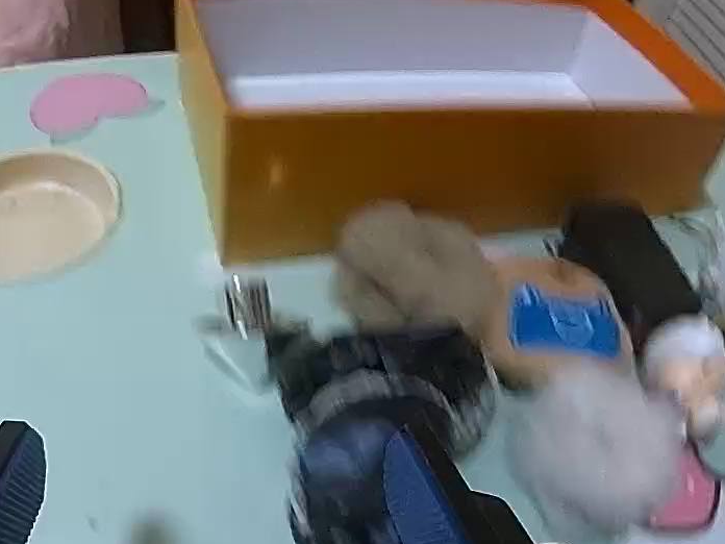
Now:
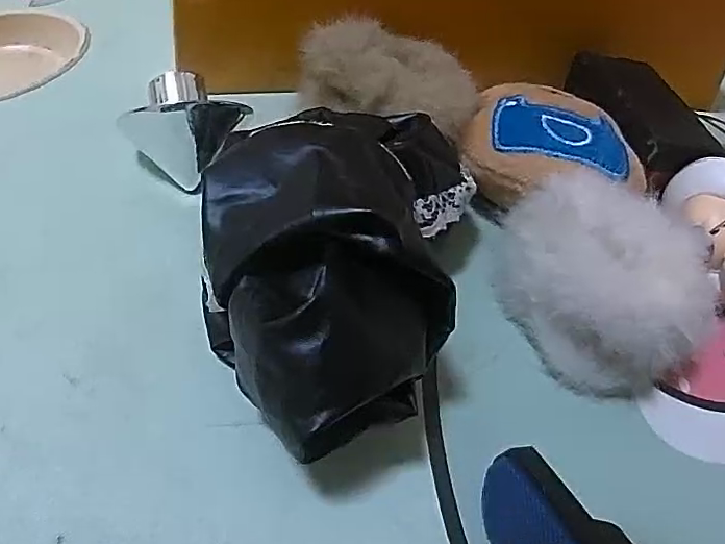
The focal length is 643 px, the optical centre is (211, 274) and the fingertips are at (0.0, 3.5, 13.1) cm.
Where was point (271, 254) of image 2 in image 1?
[357, 518]
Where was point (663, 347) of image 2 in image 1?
[634, 511]
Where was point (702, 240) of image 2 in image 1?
[674, 409]
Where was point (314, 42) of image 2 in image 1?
[353, 236]
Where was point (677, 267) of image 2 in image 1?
[651, 447]
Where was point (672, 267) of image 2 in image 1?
[647, 448]
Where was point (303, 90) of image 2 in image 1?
[340, 272]
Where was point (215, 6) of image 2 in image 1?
[258, 202]
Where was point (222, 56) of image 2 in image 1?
[262, 237]
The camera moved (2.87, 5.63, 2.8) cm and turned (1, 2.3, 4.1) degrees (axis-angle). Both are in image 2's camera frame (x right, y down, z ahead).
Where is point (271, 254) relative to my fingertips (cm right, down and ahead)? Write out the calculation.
In image 1: (357, 518)
Lens distortion: too large to triangulate
Depth by eye ~ 10.8 cm
Right of the camera = (x - centre x) * depth / focal length = (271 - 211) * 10.8 / 643 = 1.0 cm
Down from the camera = (y - centre y) * depth / focal length = (254 - 274) * 10.8 / 643 = -0.3 cm
Offset = (right, down, depth) - fingertips = (1.0, -0.3, 10.8) - (0.0, 3.5, 13.1) = (1.0, -3.8, -2.3) cm
Between the fingers? no
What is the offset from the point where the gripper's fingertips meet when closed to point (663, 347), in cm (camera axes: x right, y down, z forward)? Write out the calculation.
In image 1: (634, 511)
Lens distortion: too large to triangulate
Depth by eye ~ 11.5 cm
Right of the camera ~ 9.9 cm
Down from the camera ~ 1.6 cm
Offset = (right, down, depth) - fingertips = (9.9, 1.6, 11.5) - (0.0, 3.5, 13.1) = (9.9, -1.9, -1.6) cm
Between the fingers? no
